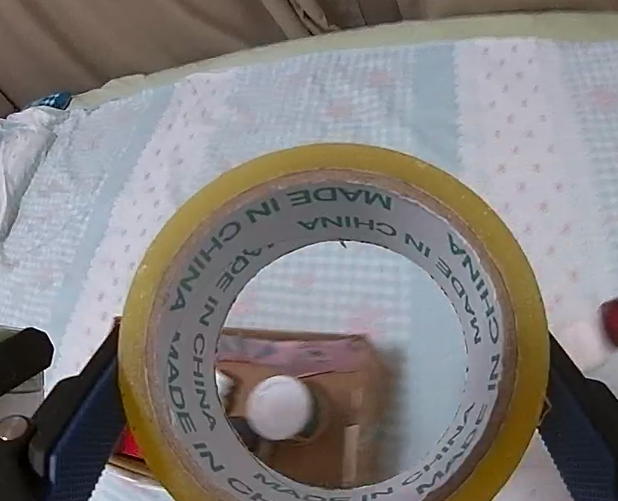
depth offset the point at (118, 229) relative to the point at (208, 343): 60.8 cm
depth to the point at (602, 242): 43.8 cm
camera depth of the point at (573, 120): 52.5 cm
the point at (208, 343) ↔ the point at (118, 229) distance: 67.8 cm
